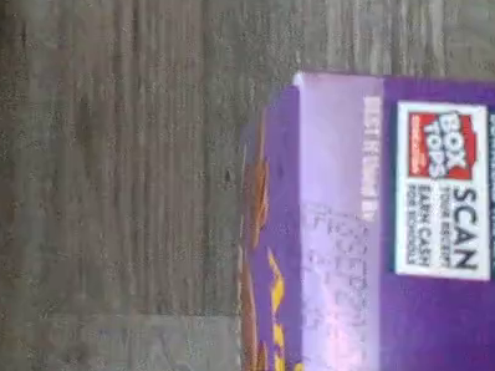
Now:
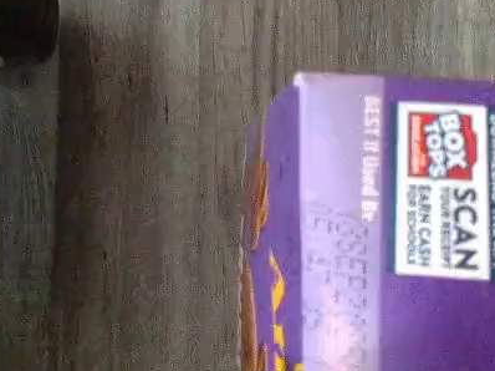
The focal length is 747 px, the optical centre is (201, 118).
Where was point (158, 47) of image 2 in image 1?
out of view
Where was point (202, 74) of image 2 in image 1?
out of view
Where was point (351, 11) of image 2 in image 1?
out of view
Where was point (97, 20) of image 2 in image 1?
out of view
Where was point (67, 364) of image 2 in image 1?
out of view
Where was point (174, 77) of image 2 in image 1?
out of view
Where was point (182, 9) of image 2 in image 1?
out of view
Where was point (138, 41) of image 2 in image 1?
out of view
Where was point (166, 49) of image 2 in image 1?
out of view
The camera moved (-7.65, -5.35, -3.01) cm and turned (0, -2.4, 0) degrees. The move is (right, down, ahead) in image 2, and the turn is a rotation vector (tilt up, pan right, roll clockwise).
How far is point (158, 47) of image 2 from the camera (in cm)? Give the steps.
In image 1: out of view, so can't triangulate
Depth ≈ 56.9 cm
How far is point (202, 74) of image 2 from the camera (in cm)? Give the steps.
In image 1: out of view, so can't triangulate
Depth ≈ 56.0 cm
